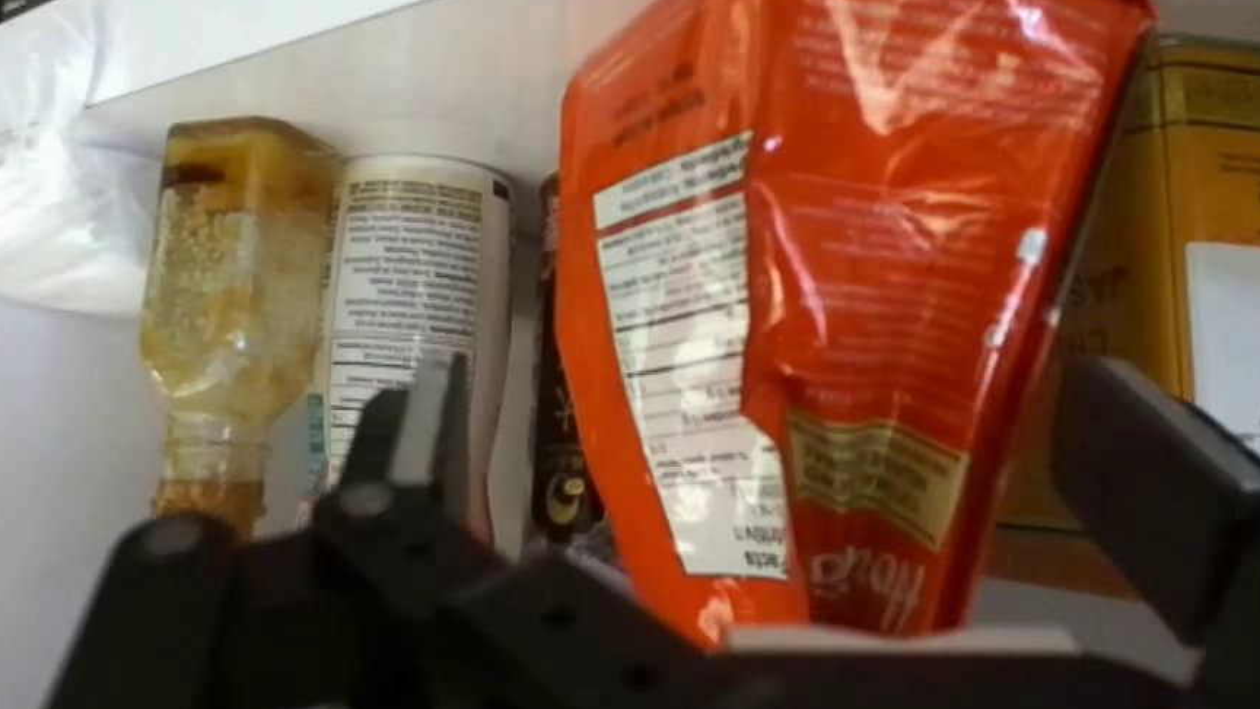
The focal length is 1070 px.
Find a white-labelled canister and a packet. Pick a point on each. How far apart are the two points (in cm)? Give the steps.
White-labelled canister: pixel (422, 288), depth ~ 31.6 cm
Packet: pixel (874, 127), depth ~ 16.4 cm
Difference across the image ~ 9.2 cm
Depth difference = 31.6 - 16.4 = 15.2 cm
Straight-line distance = sqrt(difference across the image**2 + depth difference**2) = sqrt(9.2**2 + 15.2**2) = 17.8 cm
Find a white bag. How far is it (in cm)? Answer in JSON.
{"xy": [50, 223], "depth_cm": 32.0}
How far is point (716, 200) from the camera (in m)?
0.18
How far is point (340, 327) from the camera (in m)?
0.32
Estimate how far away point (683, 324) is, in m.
0.18
